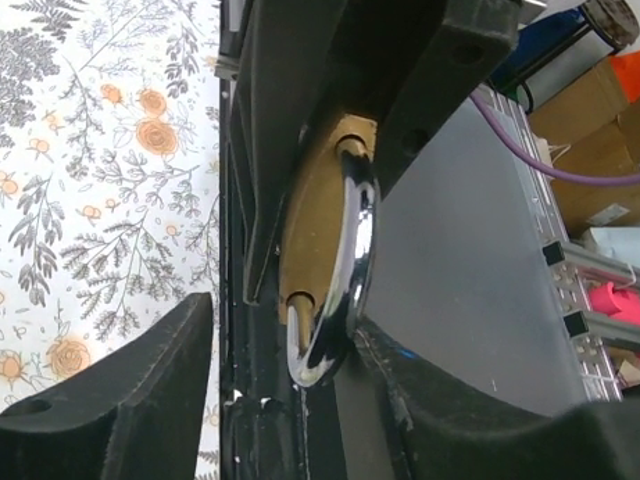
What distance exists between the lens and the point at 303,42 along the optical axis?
0.462 feet

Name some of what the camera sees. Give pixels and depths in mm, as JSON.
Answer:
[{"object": "shackle", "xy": [343, 262], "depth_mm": 121}]

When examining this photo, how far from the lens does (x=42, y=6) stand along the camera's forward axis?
18.92 inches

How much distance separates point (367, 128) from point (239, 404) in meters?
0.324

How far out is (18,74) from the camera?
435mm

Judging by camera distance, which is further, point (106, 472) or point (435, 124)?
point (435, 124)

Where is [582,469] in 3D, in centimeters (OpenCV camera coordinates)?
(1.7, 1.5, 3.6)

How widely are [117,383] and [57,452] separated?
0.041 metres

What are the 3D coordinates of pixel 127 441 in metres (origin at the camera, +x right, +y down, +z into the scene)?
(-0.023, 0.024, 0.063)

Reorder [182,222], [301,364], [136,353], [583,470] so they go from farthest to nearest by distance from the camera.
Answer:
[182,222]
[301,364]
[136,353]
[583,470]

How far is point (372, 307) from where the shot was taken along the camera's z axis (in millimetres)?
558

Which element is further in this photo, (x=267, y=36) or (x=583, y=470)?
(x=267, y=36)

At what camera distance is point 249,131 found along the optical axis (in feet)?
0.563

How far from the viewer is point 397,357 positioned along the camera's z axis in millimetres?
100

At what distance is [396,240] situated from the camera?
0.628m

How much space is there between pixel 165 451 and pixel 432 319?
0.541 m

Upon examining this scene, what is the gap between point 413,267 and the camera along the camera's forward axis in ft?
2.048

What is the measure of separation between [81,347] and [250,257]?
23.8 cm
